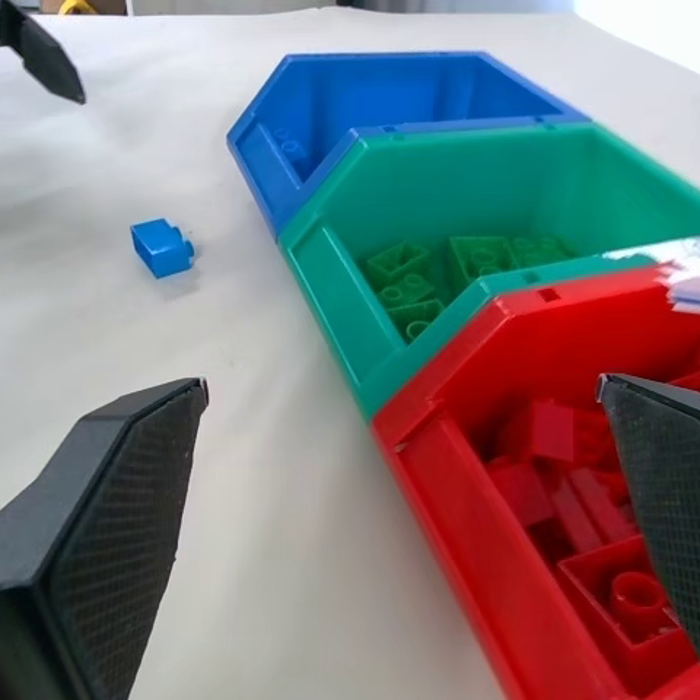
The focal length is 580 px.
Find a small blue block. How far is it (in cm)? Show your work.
Location: (161, 247)
Edges: (139, 253), (185, 239)
Size in pixels = sqrt((185 - 139)^2 + (253 - 239)^2) = 48 px
True size ≈ 2.5 cm
Depth = focal length * true size / size in pixels = 580 * 2.5 / 48 = 30.2 cm
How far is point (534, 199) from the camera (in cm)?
32.3
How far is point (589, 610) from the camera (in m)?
0.151
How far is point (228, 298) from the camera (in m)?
0.297
